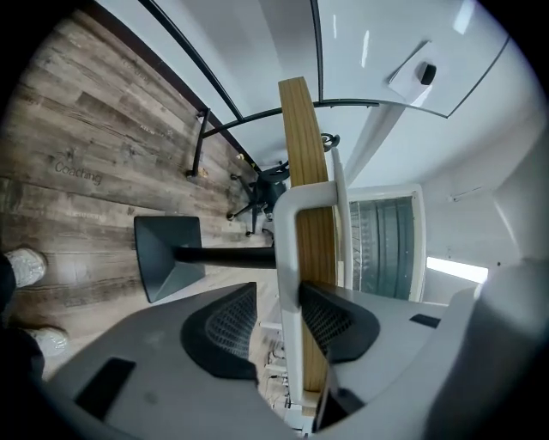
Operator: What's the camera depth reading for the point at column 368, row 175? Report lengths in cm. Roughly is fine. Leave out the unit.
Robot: 157
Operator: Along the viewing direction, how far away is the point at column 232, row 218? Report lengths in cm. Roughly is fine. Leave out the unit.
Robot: 110
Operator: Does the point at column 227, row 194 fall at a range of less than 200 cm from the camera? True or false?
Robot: true
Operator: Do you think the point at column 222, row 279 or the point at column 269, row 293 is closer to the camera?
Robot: point at column 222, row 279
